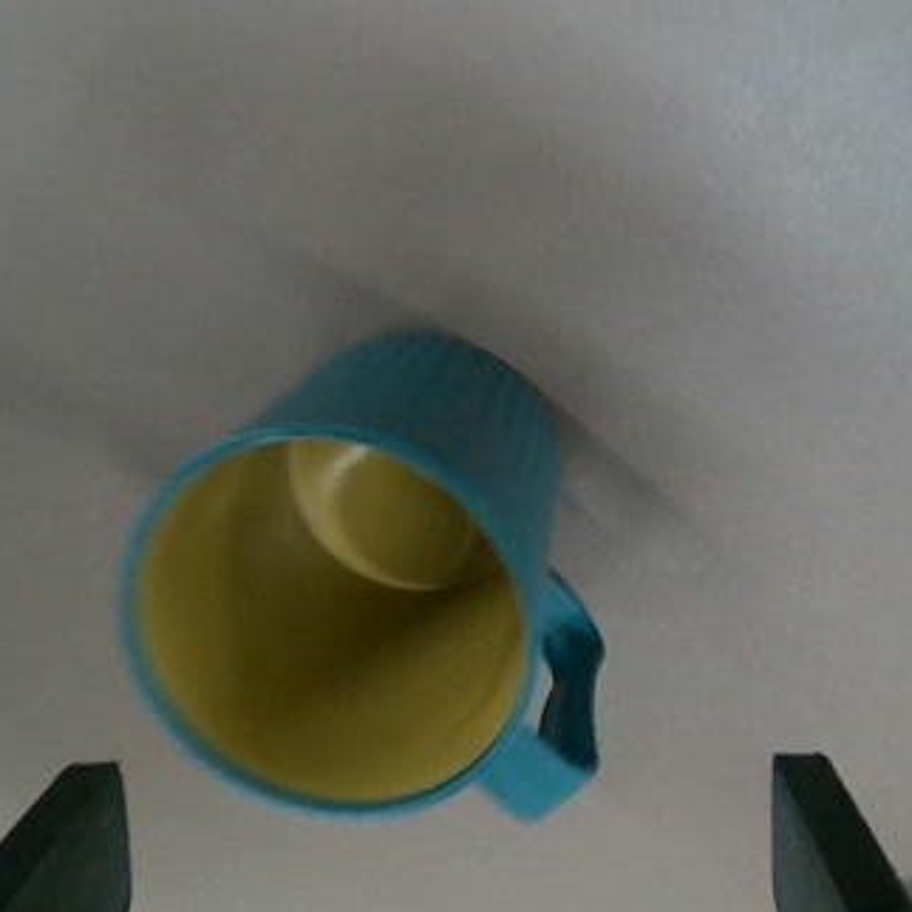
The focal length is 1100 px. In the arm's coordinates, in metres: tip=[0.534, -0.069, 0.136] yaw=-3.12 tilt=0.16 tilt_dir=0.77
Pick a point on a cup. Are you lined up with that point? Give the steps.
Cup: at (349, 613)
Going straight down, the gripper lands at: (535, 495)
Error right in the image: about -0.046 m
Error up in the image: about -0.025 m
Image right, in the arm's axes = (cos(yaw), sin(yaw)) = (cos(-3.12), sin(-3.12)) = (-1.000, -0.022)
Image up, in the arm's axes = (-sin(yaw), cos(yaw)) = (0.022, -1.000)
Move = error right * image right + error up * image up = -0.046 * (-1.000, -0.022) + (-0.025) * (0.022, -1.000) = (0.045, 0.026) m
Goal = tip + move = (0.534, -0.069) + (0.045, 0.026) = (0.579, -0.043) m
Length of the move = sqrt(0.045^2 + 0.026^2) = 0.052 m
Lined up (within 0.02 m)? 0.052 >= 0.02, so no
